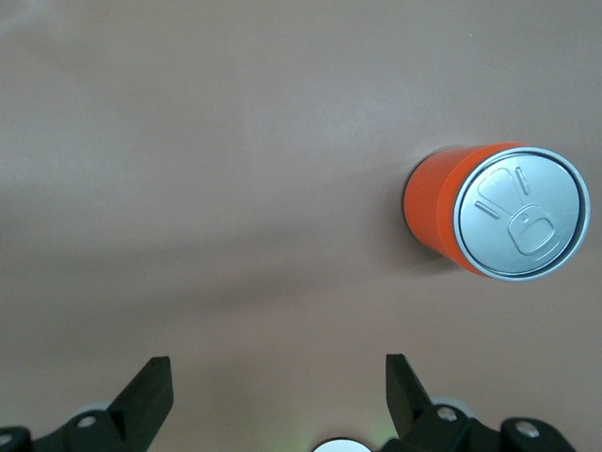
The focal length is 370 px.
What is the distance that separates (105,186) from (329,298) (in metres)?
0.45

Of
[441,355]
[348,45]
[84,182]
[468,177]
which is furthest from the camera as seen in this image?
[441,355]

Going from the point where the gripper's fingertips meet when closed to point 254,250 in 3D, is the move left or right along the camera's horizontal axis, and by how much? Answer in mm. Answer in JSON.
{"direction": "left", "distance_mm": 78}

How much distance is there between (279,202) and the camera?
2.114ft

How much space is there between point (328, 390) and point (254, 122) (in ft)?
1.70

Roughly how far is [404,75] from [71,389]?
0.86m

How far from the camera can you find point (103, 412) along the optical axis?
109mm

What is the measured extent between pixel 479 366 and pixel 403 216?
0.33m

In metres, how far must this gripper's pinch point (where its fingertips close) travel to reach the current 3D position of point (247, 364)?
0.58

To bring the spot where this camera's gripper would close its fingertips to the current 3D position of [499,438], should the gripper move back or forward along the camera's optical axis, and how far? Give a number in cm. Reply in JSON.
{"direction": "back", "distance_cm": 6.4}

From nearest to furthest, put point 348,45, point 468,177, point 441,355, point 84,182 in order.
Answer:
1. point 468,177
2. point 348,45
3. point 84,182
4. point 441,355

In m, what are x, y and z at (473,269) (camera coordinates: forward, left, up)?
(0.467, -0.219, -0.054)

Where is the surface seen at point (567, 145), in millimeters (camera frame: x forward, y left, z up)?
(622, -456, 141)

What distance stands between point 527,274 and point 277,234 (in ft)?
1.27

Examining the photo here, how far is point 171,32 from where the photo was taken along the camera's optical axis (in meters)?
0.60

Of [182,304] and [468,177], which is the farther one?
[182,304]

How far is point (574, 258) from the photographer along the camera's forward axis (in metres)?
0.66

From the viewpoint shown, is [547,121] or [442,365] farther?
[442,365]

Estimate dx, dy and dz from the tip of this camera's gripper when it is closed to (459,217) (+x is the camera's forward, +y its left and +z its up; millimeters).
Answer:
(279, -201, 71)

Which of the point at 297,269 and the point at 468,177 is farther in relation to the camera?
the point at 297,269

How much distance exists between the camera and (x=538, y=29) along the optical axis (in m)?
0.59

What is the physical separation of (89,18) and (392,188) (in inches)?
22.90

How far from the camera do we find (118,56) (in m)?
0.60

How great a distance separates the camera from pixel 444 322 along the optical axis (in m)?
0.68

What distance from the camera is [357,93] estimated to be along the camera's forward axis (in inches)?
24.10

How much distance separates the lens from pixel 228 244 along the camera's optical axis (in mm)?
658

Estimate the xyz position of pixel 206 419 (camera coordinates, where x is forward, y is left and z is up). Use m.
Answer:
(0.717, 0.192, -0.381)
